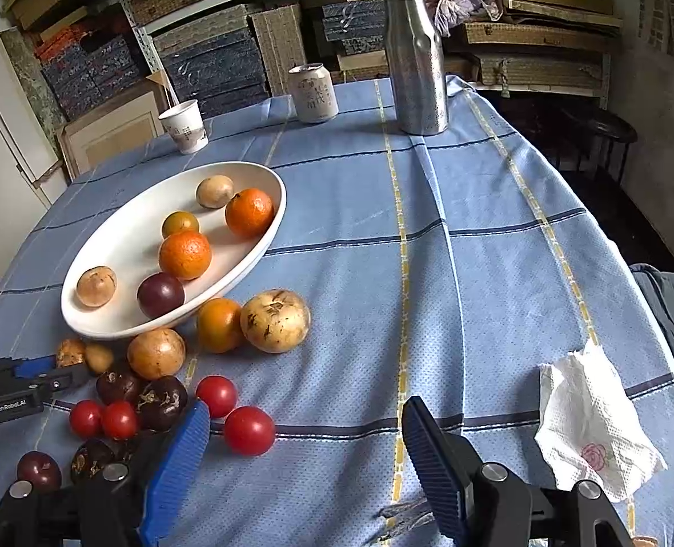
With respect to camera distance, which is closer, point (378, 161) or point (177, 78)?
point (378, 161)

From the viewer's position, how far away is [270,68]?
1214 mm

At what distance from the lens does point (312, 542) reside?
0.472 feet

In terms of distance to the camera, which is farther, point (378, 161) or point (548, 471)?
point (378, 161)

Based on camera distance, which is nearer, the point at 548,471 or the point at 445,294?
the point at 548,471

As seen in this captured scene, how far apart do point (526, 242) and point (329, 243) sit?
170 mm

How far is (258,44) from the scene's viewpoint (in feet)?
3.743

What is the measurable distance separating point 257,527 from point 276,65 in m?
1.447

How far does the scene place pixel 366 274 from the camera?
273 mm

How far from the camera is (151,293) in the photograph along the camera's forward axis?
0.796 feet

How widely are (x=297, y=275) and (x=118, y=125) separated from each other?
56.00 inches

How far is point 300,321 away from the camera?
221 mm

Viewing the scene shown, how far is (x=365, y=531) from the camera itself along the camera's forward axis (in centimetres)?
14.1

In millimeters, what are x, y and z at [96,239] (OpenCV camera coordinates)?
(-285, -49, 350)

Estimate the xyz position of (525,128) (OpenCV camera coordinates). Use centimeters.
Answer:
(83.2, -65.8, 130.0)

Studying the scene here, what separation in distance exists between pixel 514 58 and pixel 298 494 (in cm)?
144.7

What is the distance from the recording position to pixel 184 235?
27.4 centimetres
